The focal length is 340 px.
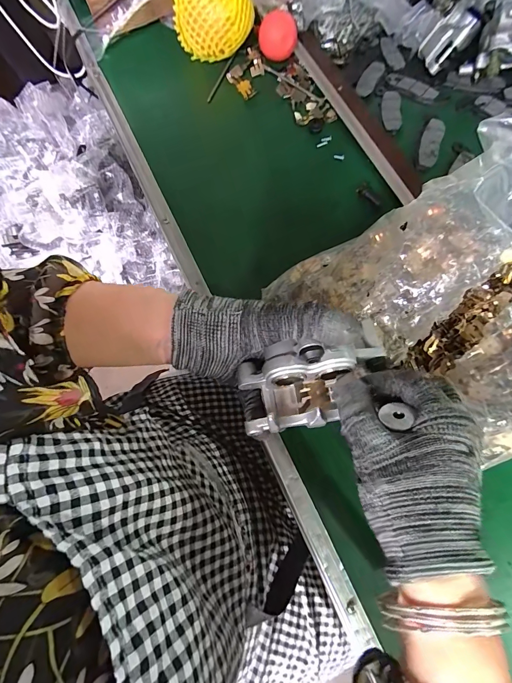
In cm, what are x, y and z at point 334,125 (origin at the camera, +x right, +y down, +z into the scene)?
(10.3, -28.1, 44.0)

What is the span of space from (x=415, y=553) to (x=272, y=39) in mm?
578

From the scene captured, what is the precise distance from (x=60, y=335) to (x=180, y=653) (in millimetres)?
206

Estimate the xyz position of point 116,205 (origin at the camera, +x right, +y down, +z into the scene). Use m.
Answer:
(-0.284, -0.277, 0.689)

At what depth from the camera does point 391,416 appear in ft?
0.690

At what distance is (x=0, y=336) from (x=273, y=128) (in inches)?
16.71

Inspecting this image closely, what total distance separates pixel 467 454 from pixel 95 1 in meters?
0.661

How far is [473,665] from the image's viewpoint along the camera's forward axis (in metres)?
0.147

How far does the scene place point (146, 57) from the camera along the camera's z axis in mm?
486

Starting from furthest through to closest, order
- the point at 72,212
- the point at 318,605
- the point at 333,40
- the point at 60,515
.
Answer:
the point at 72,212 → the point at 333,40 → the point at 318,605 → the point at 60,515

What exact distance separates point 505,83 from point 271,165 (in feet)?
1.058

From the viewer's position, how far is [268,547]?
373mm

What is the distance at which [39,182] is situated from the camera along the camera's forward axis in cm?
64.7

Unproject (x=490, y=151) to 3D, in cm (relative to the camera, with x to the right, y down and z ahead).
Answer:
(20.3, -16.5, 29.4)

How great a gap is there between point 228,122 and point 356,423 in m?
0.462

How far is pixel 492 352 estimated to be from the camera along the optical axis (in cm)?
32.1

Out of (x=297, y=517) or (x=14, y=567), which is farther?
(x=297, y=517)

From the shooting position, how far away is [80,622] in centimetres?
15.4

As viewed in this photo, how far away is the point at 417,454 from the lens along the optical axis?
18.3 centimetres

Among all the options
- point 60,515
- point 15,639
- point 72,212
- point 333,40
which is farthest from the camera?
point 72,212

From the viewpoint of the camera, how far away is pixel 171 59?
1.575ft

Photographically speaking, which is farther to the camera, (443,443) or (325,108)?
(325,108)

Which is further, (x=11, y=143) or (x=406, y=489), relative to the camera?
(x=11, y=143)
